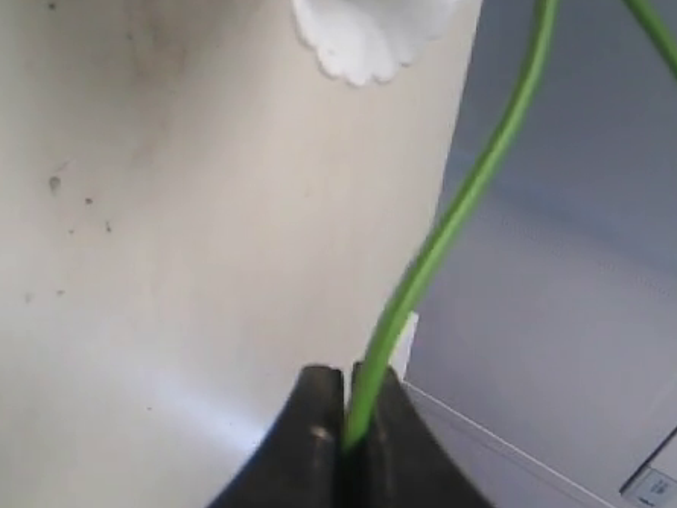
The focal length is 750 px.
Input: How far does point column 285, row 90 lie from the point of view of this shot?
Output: I'd say 0.313m.
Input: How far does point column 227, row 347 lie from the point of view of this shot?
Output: I'd say 0.384m.
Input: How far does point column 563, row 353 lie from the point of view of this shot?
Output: I'd say 1.227m.
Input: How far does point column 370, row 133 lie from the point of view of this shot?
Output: I'd say 0.436m.
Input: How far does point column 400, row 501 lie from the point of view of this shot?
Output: I'd say 0.080m.
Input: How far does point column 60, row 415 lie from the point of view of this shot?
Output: I'd say 0.271m.
